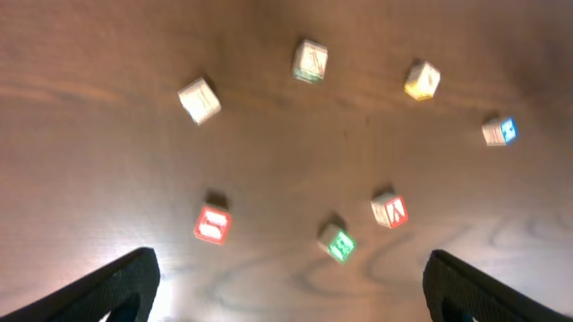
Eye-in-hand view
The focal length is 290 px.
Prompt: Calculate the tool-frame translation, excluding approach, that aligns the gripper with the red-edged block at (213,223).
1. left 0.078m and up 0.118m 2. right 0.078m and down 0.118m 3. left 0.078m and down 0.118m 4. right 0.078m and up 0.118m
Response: 3. left 0.078m and down 0.118m

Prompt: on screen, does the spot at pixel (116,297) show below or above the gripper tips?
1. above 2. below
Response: 2. below

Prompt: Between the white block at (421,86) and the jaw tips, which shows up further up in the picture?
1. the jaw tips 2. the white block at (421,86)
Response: 2. the white block at (421,86)

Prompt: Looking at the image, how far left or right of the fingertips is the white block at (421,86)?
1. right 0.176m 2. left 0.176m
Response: 1. right 0.176m

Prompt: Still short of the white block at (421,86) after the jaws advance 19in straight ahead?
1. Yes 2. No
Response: 2. No

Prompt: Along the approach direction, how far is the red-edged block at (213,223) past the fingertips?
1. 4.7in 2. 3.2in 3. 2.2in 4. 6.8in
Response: 4. 6.8in

